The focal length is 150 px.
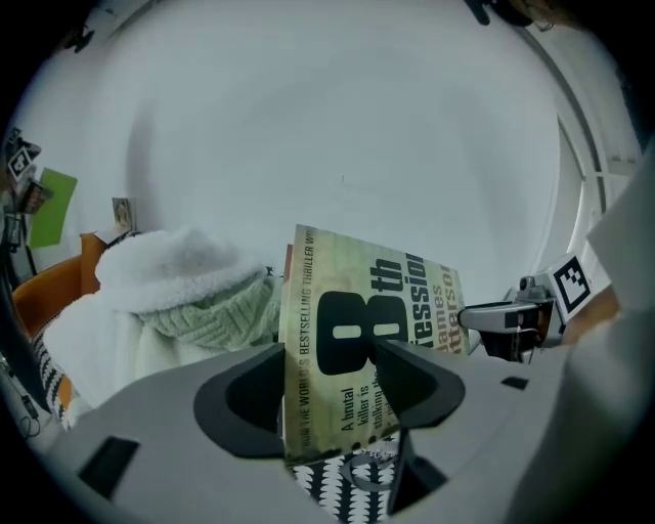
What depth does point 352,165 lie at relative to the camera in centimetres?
41.3

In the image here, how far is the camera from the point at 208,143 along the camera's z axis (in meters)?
0.346

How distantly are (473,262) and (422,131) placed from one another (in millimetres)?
552

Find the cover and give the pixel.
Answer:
[367, 317]

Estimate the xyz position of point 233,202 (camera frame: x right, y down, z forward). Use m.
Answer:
(-0.288, -0.186, 0.401)

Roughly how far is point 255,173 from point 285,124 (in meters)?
0.188

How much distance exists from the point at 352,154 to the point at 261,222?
1.123ft

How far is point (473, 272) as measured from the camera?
501mm

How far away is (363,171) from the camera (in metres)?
0.418

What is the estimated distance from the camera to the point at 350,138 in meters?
0.400

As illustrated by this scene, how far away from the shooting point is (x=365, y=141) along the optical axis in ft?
1.331

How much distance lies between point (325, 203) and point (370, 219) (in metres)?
0.140

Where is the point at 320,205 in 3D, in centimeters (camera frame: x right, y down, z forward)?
(-2.6, -16.7, 41.9)

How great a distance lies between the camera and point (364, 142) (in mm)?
406

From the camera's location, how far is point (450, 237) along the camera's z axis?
47.6 cm
